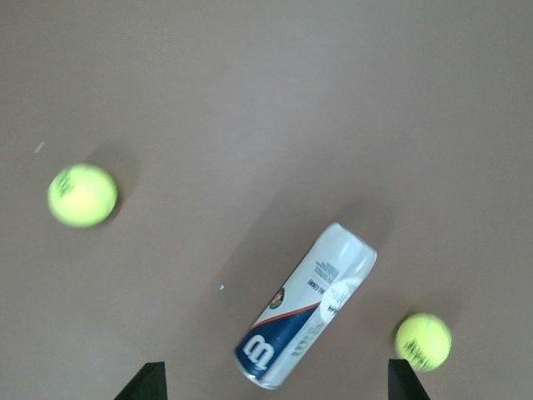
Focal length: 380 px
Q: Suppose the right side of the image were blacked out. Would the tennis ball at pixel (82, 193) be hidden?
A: no
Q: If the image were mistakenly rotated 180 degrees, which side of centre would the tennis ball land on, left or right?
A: right
